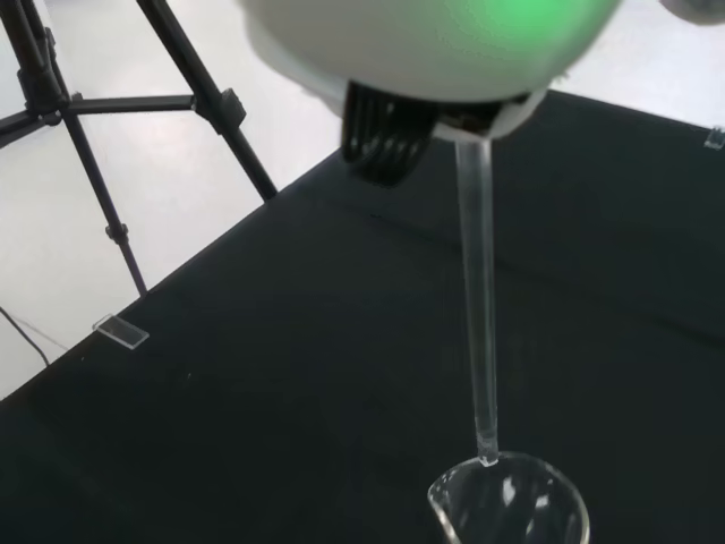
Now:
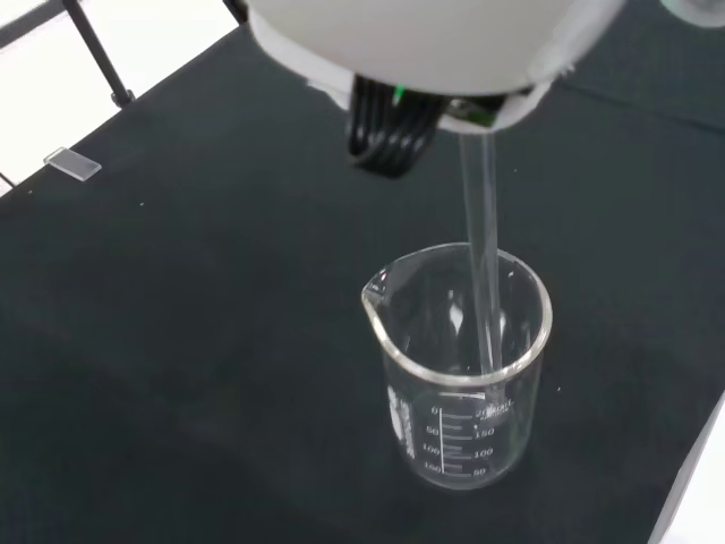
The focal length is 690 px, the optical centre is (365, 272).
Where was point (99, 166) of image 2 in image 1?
[146, 334]
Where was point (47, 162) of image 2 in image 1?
[95, 329]
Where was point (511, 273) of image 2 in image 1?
[548, 482]
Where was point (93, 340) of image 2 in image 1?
[153, 512]
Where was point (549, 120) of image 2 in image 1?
[542, 309]
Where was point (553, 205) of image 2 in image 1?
[553, 390]
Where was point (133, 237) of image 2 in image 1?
[182, 407]
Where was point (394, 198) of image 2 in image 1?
[416, 377]
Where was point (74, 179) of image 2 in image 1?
[123, 347]
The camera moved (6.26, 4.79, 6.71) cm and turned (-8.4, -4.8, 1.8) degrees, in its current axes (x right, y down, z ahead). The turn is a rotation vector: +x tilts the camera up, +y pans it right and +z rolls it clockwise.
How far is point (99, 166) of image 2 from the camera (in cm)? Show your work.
In image 1: (146, 334)
Lens distortion: small
With the camera's turn undone = (146, 334) rotated by (8.4, 4.8, -1.8) degrees = (209, 238)
Disparity in x = 209 - 99 = 110 px
Pixels from centre = 209 - 365 = -156 px
Depth = (focal length × move right - pixels from centre × move ahead) / disparity = (690 × 6.26 - (-156) × 6.71) / 110 = (4319.4 - (-1046.76)) / 110 = 5366.16 / 110 = 48.8 cm
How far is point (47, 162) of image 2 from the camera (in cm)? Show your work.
In image 1: (95, 329)
Lens distortion: small
With the camera's turn undone = (95, 329) rotated by (8.4, 4.8, -1.8) degrees = (161, 235)
Disparity in x = 161 - 47 = 114 px
Pixels from centre = 161 - 365 = -204 px
Depth = (focal length × move right - pixels from centre × move ahead) / disparity = (690 × 6.26 - (-204) × 6.71) / 114 = (4319.4 - (-1368.84)) / 114 = 5688.24 / 114 = 49.9 cm
